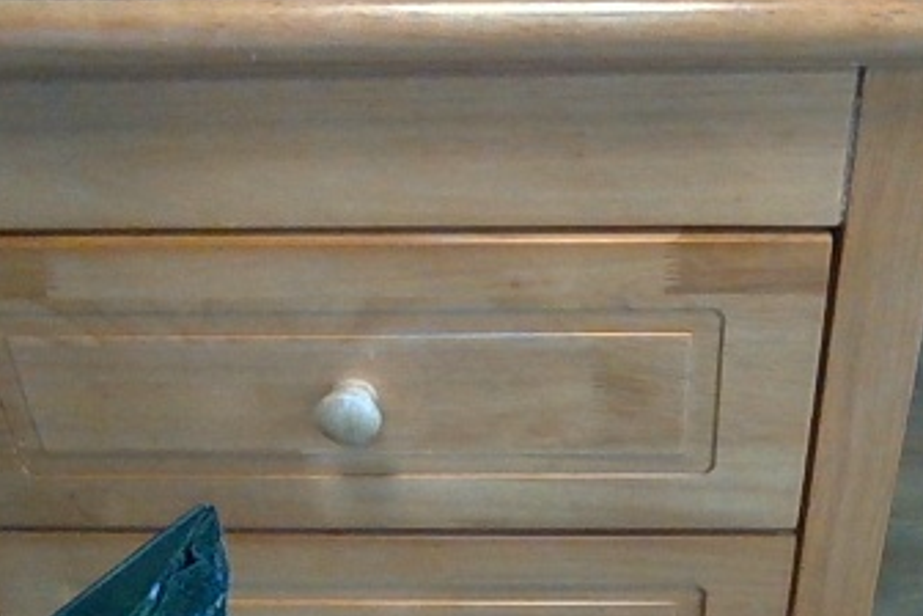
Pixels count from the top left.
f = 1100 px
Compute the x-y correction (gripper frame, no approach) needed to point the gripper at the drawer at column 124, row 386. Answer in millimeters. left 189 millimetres, then down 188 millimetres
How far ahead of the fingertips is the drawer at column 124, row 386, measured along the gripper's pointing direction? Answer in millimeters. around 288 millimetres
